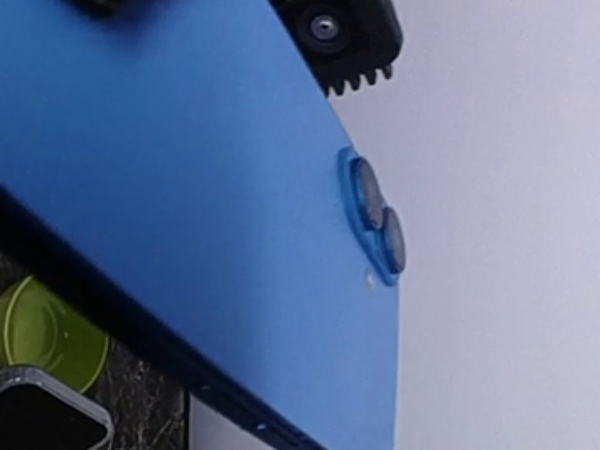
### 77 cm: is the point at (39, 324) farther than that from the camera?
Nope.

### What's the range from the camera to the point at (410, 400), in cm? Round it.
59 cm.

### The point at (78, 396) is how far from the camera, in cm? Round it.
25 cm.

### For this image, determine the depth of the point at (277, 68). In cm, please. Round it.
9 cm.

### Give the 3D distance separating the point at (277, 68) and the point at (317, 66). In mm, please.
71 mm.

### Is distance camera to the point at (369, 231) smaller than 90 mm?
Nope.

